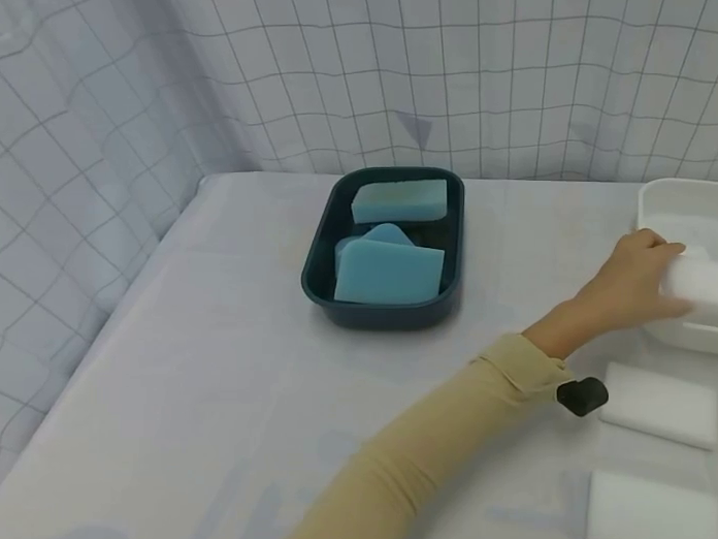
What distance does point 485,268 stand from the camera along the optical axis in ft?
1.901

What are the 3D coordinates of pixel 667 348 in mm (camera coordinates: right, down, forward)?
(318, 94, 466)

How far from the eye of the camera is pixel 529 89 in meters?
0.611

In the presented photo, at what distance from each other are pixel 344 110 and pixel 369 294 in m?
0.329

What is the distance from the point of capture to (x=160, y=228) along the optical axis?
704mm

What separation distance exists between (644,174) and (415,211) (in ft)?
1.239

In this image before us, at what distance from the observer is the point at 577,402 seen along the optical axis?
1.223 ft

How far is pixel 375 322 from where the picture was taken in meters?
0.537

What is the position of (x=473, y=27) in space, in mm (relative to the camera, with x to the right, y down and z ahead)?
(131, -316, 556)

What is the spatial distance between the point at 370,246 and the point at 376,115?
273mm

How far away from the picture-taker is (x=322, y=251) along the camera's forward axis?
0.551m

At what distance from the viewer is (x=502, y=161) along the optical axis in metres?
0.708

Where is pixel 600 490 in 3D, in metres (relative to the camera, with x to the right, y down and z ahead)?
(0.197, 0.203, 0.385)

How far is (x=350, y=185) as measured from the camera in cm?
60.9

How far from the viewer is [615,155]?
2.124 feet
